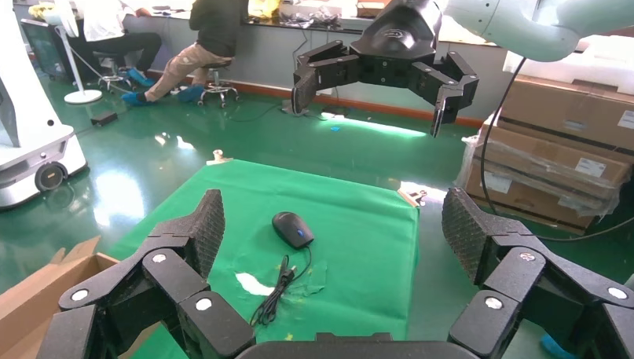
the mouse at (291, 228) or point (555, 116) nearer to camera The mouse at (291, 228).
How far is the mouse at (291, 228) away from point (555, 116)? 162.3 cm.
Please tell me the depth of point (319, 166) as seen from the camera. 240.2 cm.
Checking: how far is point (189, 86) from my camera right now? 347.0 cm.
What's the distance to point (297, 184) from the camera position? 88.8 cm.
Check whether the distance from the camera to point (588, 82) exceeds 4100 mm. No.
